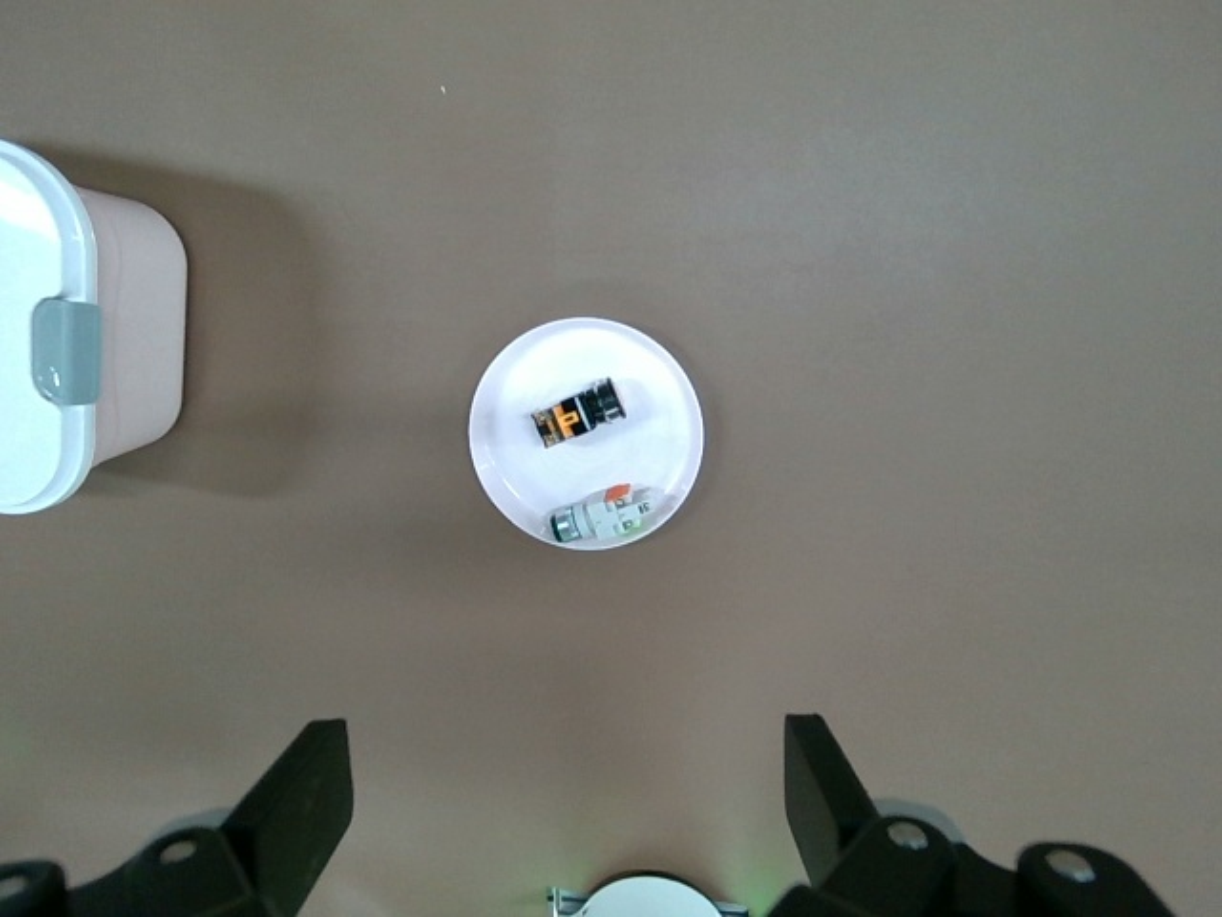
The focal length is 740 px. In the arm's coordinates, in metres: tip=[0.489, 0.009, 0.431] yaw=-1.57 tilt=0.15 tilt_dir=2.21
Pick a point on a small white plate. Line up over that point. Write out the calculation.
Small white plate: pixel (652, 447)
Where the gripper would land: (662, 426)
Gap right in the image ≈ -0.008 m
Gap up in the image ≈ -0.018 m
Image right, in the arm's axes = (cos(yaw), sin(yaw)) = (cos(-1.57), sin(-1.57)) = (0.001, -1.000)
Image up, in the arm's axes = (-sin(yaw), cos(yaw)) = (1.000, 0.001)
Move = gap right * image right + gap up * image up = -0.008 * (0.001, -1.000) + (-0.018) * (1.000, 0.001) = (-0.018, 0.008) m
New position = tip + move = (0.489, 0.009) + (-0.018, 0.008) = (0.471, 0.017) m
Length of the move = sqrt((-0.018)^2 + 0.008^2) = 0.01970 m
Lined up to begin with (within 0.02 m)? 0.01970 < 0.02, so yes
